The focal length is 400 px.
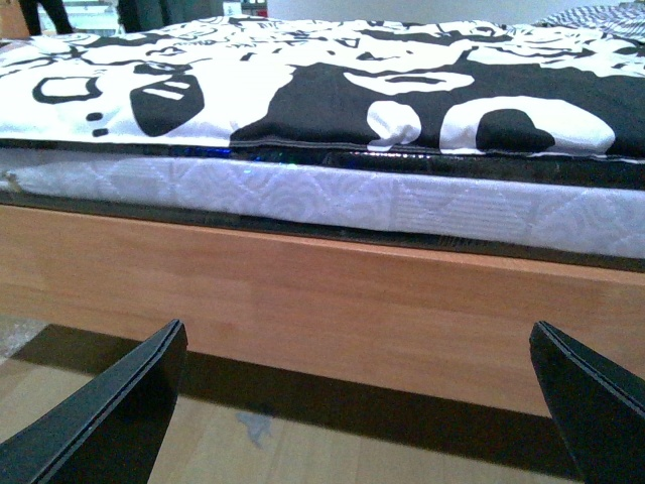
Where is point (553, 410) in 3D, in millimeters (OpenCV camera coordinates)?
(53, 38, 91)

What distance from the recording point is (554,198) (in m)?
0.290

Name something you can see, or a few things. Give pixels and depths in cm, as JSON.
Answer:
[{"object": "white mattress", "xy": [333, 197], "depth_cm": 32.8}]

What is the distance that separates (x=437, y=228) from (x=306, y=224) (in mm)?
109

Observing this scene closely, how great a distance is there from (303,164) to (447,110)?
11.8cm

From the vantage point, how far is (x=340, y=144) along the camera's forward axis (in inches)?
12.12

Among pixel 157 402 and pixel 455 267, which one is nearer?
pixel 157 402

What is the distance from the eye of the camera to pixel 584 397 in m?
0.080

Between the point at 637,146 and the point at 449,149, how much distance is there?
0.395 feet

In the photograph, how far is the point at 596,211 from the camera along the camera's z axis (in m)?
0.288

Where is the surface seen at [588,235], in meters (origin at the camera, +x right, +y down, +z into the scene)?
(0.199, -0.008, 0.298)

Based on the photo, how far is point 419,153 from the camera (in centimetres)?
29.7

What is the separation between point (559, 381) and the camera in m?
0.087

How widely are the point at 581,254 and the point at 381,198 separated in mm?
159

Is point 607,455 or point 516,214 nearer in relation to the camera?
point 607,455

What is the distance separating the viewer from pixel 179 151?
0.345m

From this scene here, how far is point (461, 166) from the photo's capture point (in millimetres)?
295
